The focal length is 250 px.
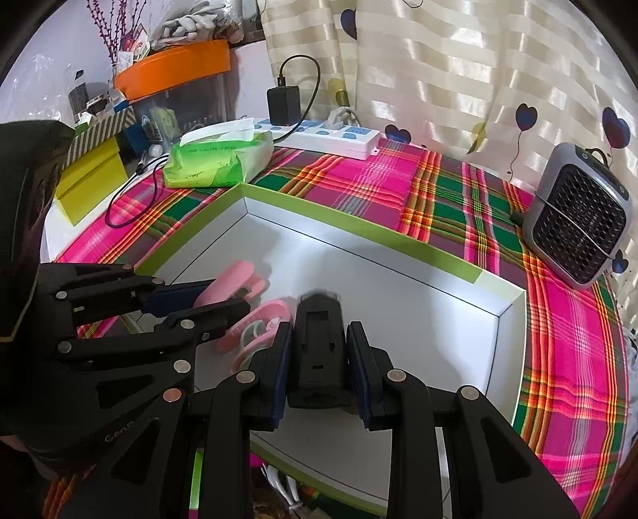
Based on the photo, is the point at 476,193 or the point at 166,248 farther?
the point at 476,193

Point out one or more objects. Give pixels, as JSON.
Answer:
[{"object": "white cable", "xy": [285, 489]}]

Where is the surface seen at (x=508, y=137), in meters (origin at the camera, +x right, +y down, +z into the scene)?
(0.282, -0.192, 0.242)

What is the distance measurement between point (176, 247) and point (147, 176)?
27.8cm

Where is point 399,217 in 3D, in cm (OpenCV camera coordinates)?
(7.8, -4.8, 22.4)

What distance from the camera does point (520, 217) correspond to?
0.23 m

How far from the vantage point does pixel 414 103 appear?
0.29 meters

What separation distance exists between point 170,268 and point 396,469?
7.39 inches

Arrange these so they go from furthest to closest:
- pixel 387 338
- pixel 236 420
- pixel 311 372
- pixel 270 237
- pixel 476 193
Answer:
pixel 476 193 > pixel 270 237 > pixel 387 338 > pixel 311 372 > pixel 236 420

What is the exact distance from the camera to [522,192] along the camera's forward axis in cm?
28.1

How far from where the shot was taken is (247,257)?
189mm

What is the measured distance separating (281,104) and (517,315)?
39.2cm

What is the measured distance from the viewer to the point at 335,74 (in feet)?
1.01

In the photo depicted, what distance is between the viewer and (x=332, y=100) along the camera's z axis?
1.147 feet

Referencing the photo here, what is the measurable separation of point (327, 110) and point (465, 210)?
294mm

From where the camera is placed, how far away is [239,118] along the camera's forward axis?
48.7cm

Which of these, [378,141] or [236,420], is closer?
[236,420]

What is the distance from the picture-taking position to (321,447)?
10.2cm
